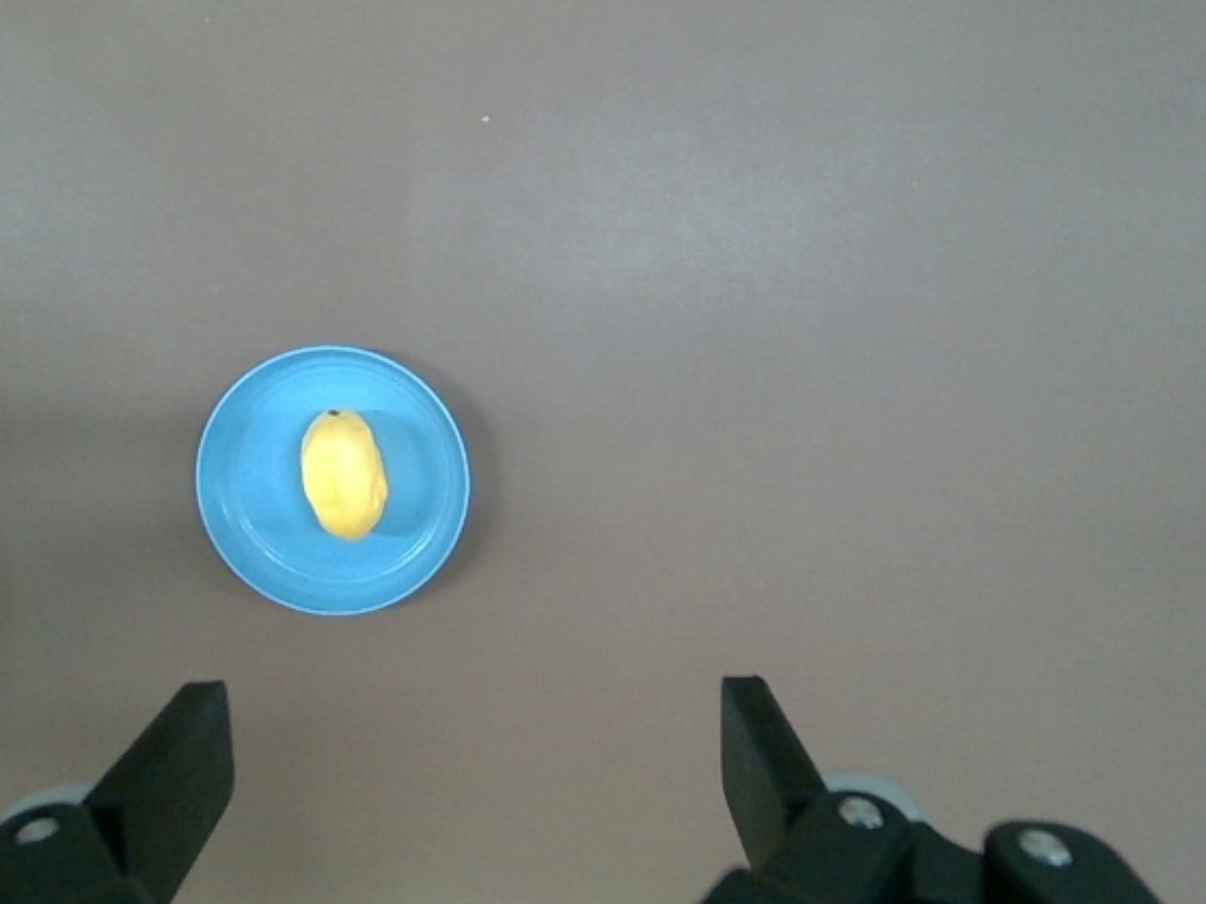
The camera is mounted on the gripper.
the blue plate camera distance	24.4 in
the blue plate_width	7.7 in
